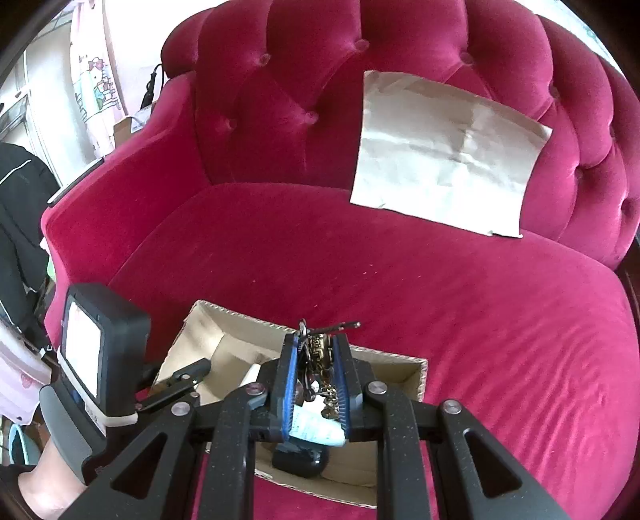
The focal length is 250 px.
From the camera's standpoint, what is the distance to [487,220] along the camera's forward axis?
0.314 m

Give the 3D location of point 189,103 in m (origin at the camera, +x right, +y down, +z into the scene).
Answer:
(-0.279, -0.377, 0.383)

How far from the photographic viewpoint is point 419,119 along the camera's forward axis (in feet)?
0.928

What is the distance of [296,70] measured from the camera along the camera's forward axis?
0.986ft

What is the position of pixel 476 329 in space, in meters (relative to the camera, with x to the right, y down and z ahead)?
(0.179, 0.060, 0.227)

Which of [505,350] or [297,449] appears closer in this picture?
[297,449]

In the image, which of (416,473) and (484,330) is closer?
(416,473)

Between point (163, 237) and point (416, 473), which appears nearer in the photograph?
point (416, 473)

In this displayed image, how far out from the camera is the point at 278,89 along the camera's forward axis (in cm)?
33.5

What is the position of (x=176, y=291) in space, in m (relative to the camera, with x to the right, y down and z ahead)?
(-0.198, 0.022, 0.306)

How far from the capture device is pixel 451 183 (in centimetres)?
32.6

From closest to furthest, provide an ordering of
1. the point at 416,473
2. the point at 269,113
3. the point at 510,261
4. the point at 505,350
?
the point at 416,473 < the point at 505,350 < the point at 510,261 < the point at 269,113

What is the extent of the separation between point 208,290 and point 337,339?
0.797 feet

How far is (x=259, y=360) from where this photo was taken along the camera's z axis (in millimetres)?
235

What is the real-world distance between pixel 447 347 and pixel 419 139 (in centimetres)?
29.5

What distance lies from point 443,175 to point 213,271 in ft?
1.234

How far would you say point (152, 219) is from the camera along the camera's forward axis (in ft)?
1.338

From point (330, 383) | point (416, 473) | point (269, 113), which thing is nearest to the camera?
point (416, 473)

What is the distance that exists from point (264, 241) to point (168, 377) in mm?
229

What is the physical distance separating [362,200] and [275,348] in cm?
26.4

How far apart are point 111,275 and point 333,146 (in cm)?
47.5

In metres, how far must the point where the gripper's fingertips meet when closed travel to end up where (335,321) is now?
0.131

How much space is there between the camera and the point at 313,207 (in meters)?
0.383

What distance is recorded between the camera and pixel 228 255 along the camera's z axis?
33.9cm

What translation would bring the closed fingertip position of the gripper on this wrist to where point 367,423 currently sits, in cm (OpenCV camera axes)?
(1.5, 1.0, -6.4)

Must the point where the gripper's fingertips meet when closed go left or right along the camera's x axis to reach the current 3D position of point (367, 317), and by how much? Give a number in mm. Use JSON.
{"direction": "right", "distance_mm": 53}

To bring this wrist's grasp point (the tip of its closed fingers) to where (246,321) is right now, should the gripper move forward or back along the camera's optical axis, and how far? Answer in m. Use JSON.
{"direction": "forward", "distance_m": 0.082}
